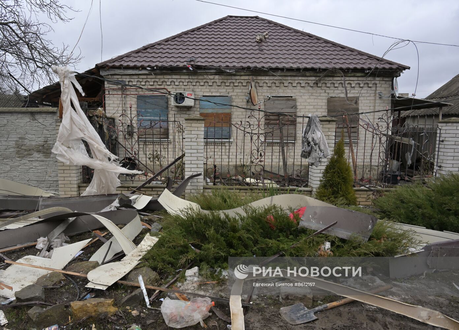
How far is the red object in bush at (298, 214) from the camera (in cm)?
381.7
